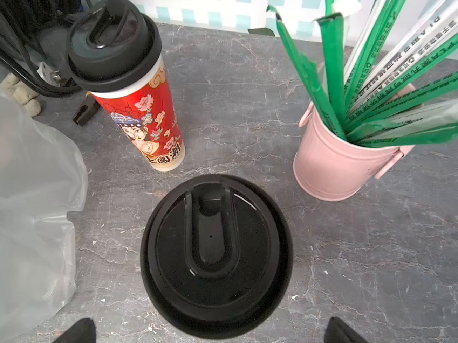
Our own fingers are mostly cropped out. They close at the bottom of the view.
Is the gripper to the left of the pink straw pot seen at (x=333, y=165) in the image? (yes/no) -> Yes.
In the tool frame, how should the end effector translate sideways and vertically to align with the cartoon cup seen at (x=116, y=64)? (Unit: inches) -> The gripper should go 3.2 in to the left and 3.8 in up.
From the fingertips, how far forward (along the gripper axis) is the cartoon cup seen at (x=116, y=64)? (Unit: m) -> Roughly 0.160 m.
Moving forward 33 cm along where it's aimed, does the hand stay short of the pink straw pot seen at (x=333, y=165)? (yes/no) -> No.
